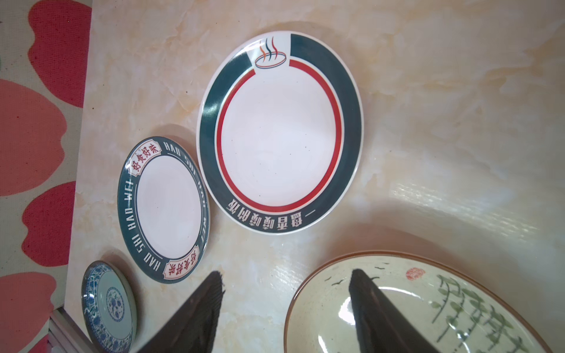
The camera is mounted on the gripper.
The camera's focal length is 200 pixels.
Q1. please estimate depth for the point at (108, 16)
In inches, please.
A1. Approx. 12.8 in.

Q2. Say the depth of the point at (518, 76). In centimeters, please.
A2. Approx. 13.4 cm.

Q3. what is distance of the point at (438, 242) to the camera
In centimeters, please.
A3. Approx. 15.5 cm.

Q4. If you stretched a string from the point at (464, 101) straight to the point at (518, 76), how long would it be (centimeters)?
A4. Approx. 3.1 cm.

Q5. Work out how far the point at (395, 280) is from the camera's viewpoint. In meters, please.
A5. Approx. 0.161 m.

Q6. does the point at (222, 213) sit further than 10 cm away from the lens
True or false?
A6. True.

